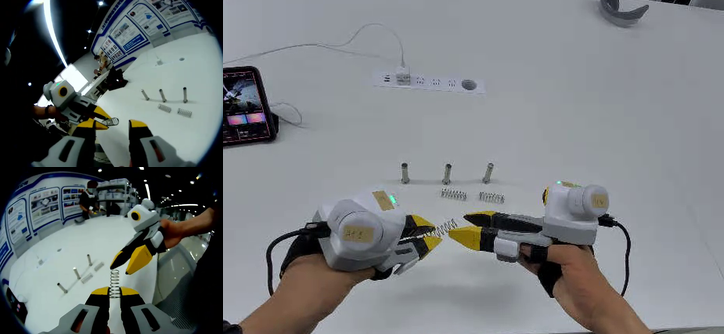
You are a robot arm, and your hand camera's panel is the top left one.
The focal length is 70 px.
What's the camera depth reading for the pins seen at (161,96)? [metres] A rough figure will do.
0.2 m.

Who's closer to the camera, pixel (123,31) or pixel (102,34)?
Pixel (123,31).

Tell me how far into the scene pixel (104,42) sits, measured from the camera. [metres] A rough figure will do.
3.0 m.

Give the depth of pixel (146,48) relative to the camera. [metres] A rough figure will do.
2.0 m.

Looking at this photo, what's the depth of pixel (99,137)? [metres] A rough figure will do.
0.3 m.

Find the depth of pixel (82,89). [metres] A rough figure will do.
4.1 m.

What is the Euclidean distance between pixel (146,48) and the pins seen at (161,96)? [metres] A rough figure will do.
2.4 m.

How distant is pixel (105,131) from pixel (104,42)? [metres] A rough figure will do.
3.6 m.

